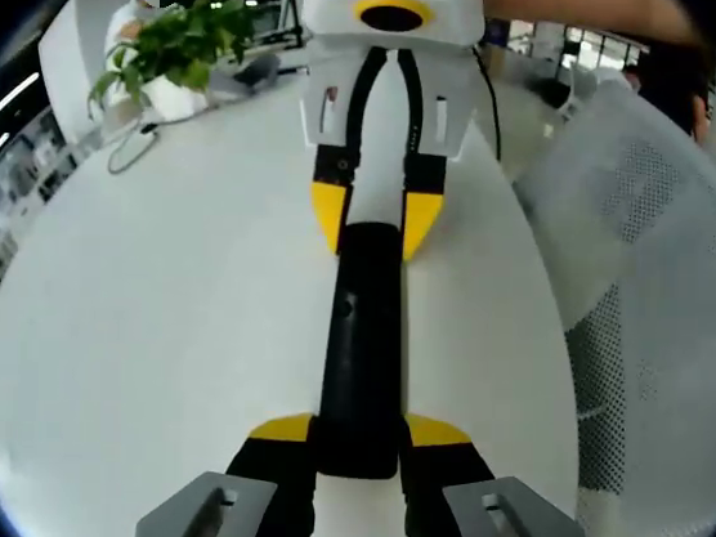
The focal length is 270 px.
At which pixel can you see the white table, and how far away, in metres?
[168,334], 0.150 metres

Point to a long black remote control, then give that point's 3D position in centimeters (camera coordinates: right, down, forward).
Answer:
(358, 347), at (0.0, 3.7, 12.6)

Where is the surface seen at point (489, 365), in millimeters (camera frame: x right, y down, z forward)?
(72, 52, 131)

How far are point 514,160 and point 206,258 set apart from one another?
1926 millimetres

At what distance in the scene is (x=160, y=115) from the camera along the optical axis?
439mm

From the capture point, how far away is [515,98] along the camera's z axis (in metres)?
2.13

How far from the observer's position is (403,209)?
156 mm

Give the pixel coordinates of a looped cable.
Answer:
(129, 153)

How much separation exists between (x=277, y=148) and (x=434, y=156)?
216 millimetres

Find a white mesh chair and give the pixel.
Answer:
[657, 282]

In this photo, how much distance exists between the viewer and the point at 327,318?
0.15 metres

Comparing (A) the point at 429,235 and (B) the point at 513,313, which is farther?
(A) the point at 429,235

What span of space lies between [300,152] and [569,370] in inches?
12.13

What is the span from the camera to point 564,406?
0.11 meters

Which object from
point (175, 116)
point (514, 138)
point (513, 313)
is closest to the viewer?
point (513, 313)

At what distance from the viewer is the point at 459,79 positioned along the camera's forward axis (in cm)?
11.4

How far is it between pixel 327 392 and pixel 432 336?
64 millimetres

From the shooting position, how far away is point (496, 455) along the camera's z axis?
0.329ft

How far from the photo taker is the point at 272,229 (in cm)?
20.2

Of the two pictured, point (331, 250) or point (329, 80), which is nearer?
point (329, 80)

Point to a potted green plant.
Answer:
(174,44)

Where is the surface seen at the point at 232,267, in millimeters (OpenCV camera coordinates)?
(-90, -2, 182)
